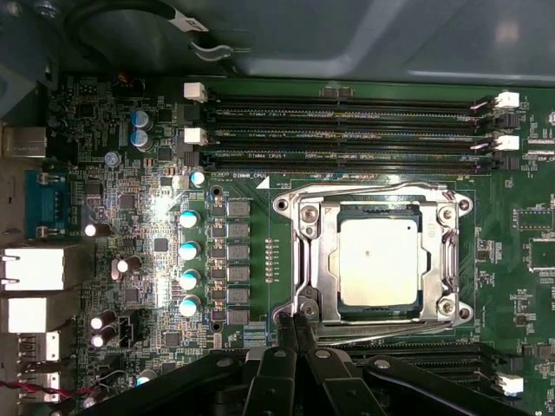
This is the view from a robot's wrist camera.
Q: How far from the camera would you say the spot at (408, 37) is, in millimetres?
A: 137
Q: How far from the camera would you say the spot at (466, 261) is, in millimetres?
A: 179
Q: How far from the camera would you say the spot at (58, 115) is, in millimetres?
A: 163
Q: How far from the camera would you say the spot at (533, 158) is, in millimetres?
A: 182
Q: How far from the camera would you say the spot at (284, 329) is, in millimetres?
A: 140
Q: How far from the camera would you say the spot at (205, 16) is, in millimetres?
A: 129
